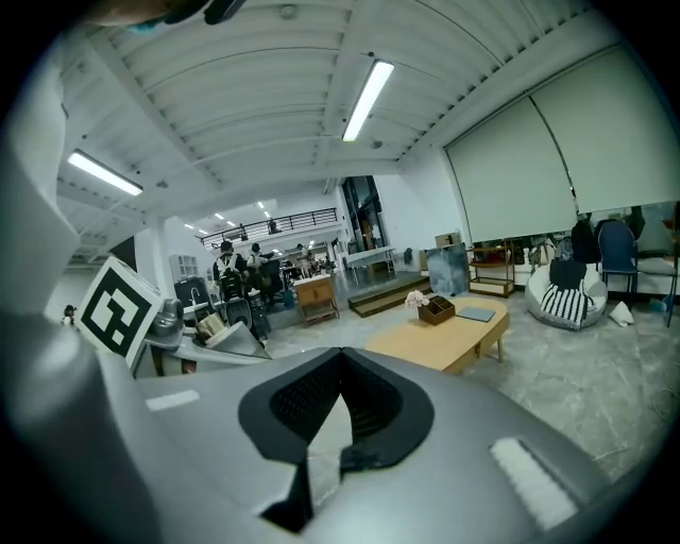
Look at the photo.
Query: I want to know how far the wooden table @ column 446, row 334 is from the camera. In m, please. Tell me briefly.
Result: About 0.74 meters from the camera.
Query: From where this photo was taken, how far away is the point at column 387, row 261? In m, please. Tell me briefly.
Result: 4.38 meters.
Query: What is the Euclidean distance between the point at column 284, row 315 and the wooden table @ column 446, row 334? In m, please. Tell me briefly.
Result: It comes to 2.53 meters.
